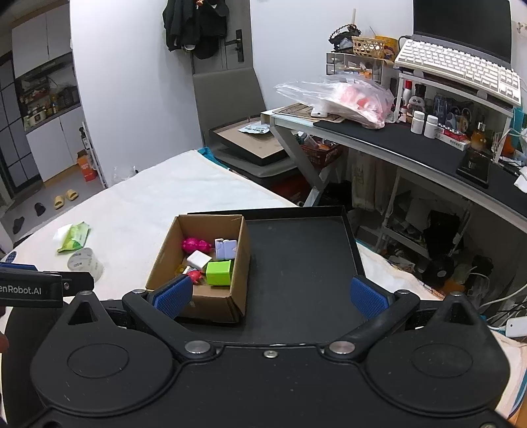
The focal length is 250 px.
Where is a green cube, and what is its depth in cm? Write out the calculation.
Position in the image: (218, 272)
Opposite edges: (219, 260), (219, 286)
Apparent span = 286 - 260 = 26 px
Real span ≈ 5.0 cm
Depth = focal length * real span / apparent span = 250 * 5.0 / 26 = 48.1 cm
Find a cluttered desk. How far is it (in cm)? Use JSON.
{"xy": [428, 148], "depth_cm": 44.9}
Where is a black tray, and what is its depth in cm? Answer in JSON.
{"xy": [296, 257], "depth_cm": 53.1}
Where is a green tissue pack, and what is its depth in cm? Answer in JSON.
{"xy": [74, 240], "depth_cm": 55.6}
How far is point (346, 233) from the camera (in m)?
0.572
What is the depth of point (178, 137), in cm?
181.5
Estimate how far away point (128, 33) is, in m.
1.129
